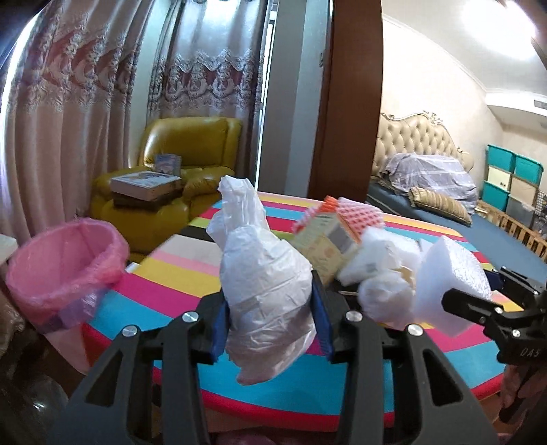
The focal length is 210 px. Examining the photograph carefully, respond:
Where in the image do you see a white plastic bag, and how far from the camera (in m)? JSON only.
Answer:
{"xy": [267, 291], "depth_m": 0.090}

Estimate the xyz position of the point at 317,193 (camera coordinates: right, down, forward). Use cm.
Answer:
(19.1, -13.6, 88.5)

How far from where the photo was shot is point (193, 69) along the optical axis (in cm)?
145.2

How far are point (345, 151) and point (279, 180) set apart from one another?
0.927 metres

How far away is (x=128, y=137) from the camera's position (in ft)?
4.083

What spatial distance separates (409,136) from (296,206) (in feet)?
6.900

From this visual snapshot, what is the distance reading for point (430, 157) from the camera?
1.564 meters

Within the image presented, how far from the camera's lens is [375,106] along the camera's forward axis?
0.735 m

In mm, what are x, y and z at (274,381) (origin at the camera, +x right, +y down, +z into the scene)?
(2, 138, 149)

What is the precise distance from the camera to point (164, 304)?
0.215 m

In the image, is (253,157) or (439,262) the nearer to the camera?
(439,262)

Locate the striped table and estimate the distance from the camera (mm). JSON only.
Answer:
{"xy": [164, 274], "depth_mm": 264}

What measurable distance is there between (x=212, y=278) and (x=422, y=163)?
2026mm

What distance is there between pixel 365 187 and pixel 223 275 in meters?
0.928

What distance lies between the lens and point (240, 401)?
12.7 centimetres

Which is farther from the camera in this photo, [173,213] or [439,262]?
[173,213]

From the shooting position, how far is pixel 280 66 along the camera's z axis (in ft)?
4.330

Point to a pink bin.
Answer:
(65,270)

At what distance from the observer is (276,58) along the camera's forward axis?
4.222 ft

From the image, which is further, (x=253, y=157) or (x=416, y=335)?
(x=253, y=157)
